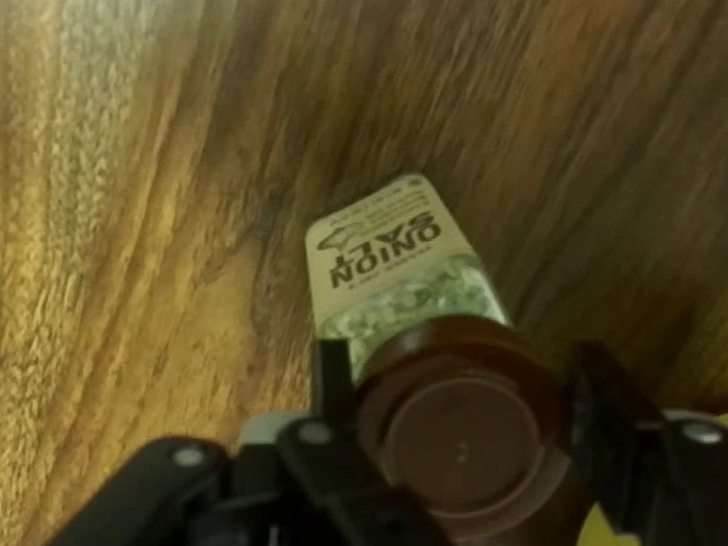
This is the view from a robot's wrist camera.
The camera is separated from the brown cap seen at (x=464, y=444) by 160 millimeters.
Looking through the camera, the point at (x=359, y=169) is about 254 millimeters away.
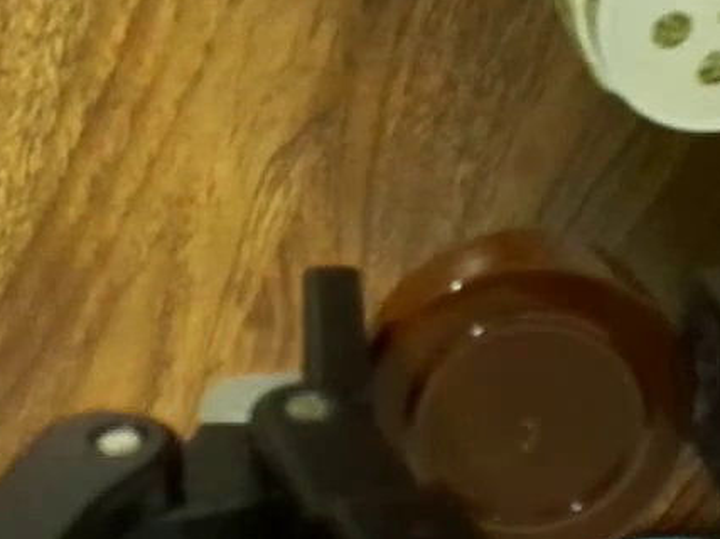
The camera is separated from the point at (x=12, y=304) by 335 millimeters.
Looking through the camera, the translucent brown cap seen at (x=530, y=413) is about 164 millimeters away.
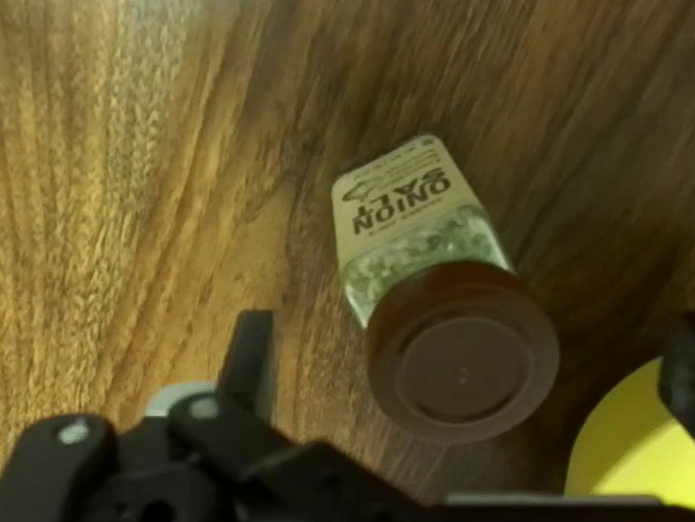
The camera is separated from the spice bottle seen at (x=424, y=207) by 191 millimeters.
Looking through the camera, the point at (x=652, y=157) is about 263 millimeters away.
